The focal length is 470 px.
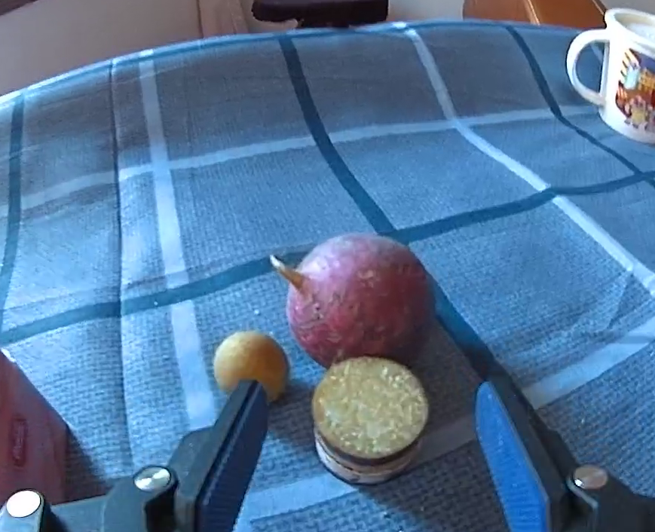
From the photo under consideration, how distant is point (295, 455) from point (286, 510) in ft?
0.07

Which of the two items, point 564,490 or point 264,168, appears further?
point 264,168

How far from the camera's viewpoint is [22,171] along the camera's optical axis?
25.3 cm

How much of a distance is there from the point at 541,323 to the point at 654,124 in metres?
0.26

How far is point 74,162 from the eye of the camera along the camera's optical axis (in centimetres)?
26.0

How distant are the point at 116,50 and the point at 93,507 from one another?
1.83 metres

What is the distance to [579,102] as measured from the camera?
35.2 cm

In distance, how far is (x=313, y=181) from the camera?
0.26 meters

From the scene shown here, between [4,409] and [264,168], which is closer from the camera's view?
[4,409]

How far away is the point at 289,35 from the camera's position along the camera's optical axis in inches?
12.53

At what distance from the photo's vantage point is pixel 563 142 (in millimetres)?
306

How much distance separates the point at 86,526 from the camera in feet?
0.22

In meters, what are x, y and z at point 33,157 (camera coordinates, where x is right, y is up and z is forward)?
(-0.199, 0.072, 0.258)

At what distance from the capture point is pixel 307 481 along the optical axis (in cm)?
13.5

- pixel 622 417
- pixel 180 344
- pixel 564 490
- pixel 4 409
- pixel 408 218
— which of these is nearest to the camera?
pixel 564 490

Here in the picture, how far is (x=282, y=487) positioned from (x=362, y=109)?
25.5 centimetres

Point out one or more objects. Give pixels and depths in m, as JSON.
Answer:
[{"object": "reddish purple fruit", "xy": [359, 299], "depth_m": 0.139}, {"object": "small yellow fruit", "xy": [252, 363], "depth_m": 0.149}, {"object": "checked cloth", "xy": [610, 284], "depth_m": 0.192}]

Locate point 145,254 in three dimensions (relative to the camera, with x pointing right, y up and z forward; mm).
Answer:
(-91, 6, 218)
